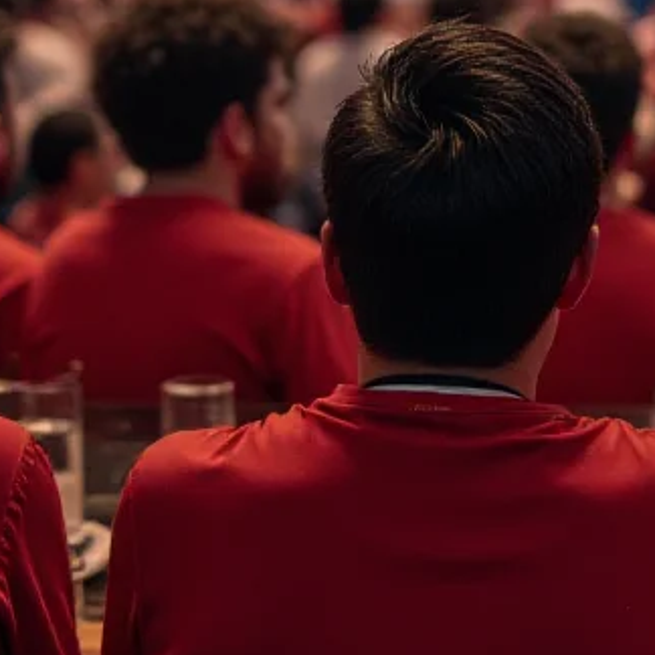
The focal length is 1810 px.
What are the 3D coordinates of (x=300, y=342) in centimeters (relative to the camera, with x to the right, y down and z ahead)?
(-4, 2, 258)

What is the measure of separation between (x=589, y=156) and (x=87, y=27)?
594 cm

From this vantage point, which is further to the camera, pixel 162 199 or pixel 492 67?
pixel 162 199

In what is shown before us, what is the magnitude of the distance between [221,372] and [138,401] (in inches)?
5.1

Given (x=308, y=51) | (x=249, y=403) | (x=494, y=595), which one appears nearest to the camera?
(x=494, y=595)

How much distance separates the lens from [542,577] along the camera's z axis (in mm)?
1259

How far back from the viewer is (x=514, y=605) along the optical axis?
1256mm

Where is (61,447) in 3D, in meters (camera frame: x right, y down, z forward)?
(-0.30, 0.13, 2.09)

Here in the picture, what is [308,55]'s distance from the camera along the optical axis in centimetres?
639

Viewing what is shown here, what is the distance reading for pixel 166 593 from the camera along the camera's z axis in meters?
1.33

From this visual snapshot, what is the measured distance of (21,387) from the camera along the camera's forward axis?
217cm

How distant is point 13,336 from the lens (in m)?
2.73

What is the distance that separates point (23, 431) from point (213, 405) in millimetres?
751

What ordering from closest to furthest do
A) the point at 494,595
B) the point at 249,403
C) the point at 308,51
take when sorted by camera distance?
the point at 494,595 < the point at 249,403 < the point at 308,51

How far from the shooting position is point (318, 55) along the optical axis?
6349 mm

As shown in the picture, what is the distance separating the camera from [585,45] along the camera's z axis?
2808 mm

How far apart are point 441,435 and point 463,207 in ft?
0.55

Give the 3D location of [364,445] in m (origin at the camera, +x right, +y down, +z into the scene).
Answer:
(0.03, 0.08, 1.29)

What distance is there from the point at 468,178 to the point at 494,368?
144 millimetres

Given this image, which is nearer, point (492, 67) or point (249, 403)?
point (492, 67)

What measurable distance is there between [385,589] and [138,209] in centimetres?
153

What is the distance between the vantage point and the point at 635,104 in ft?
9.40

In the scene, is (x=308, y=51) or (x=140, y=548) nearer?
(x=140, y=548)
